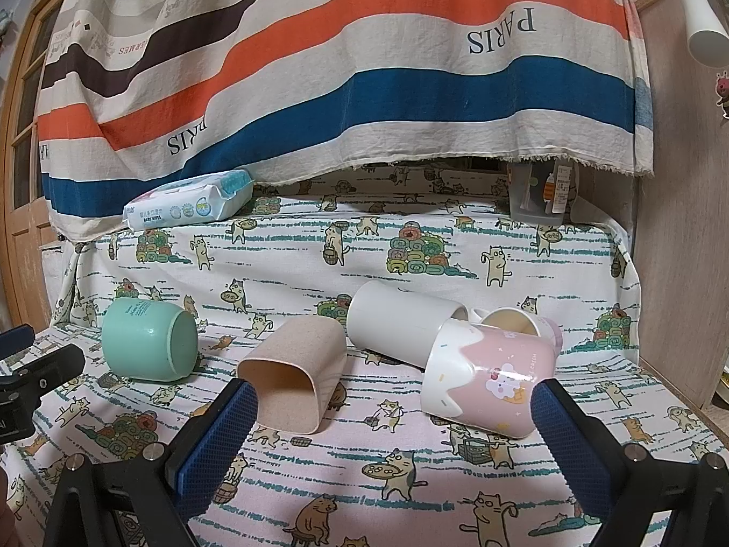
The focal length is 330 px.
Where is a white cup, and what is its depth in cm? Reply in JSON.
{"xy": [393, 321], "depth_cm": 33.5}
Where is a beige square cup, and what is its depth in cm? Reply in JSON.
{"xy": [294, 348], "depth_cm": 25.2}
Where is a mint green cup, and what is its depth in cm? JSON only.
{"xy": [148, 338], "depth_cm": 25.1}
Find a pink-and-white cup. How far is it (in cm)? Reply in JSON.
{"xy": [482, 372], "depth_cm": 22.0}
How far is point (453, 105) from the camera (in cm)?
35.9
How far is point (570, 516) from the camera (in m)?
0.154
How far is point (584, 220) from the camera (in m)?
0.400
